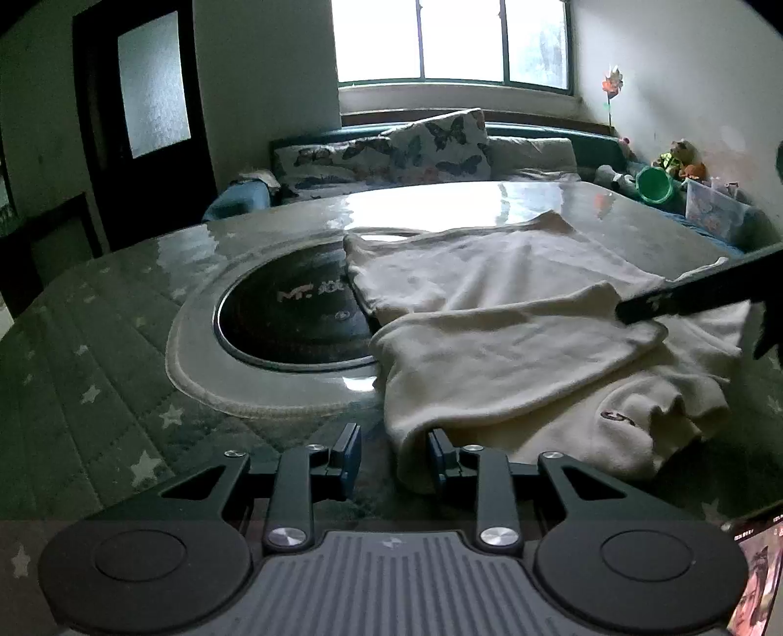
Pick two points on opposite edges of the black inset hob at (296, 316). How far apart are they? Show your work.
Real span ≈ 12.3 cm
Edges: (221, 341), (355, 297)
Span in pixels = sqrt((355 - 221)^2 + (341 - 297)^2) = 141 px
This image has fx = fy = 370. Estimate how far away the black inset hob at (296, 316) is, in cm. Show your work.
Distance from the camera = focal length * real span / span in pixels = 370 * 12.3 / 141 = 32.3 cm
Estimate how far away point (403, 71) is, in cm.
220.8
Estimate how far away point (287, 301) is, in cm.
32.7
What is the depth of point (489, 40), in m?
2.098
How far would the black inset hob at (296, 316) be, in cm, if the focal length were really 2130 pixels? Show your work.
Distance from the camera = focal length * real span / span in pixels = 2130 * 12.3 / 141 = 185.8 cm
